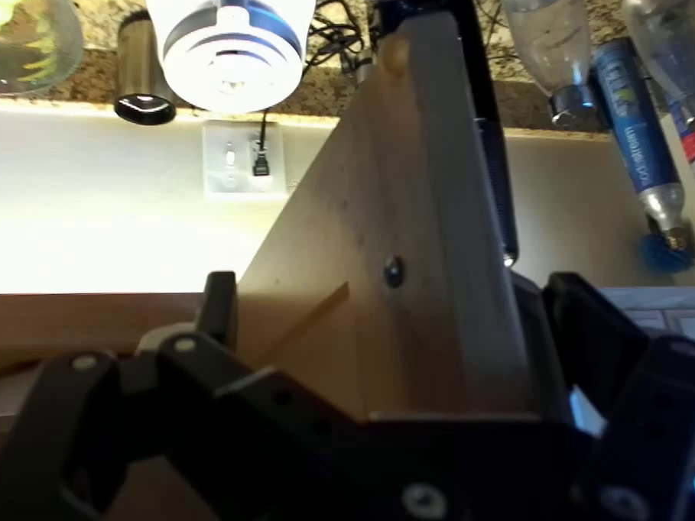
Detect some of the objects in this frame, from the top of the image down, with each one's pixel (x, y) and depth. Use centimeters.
1. metal cylindrical container: [143, 96], 79.1 cm
2. white power outlet: [230, 150], 88.6 cm
3. metal cylindrical container: [647, 160], 89.9 cm
4. blue brush: [655, 253], 94.7 cm

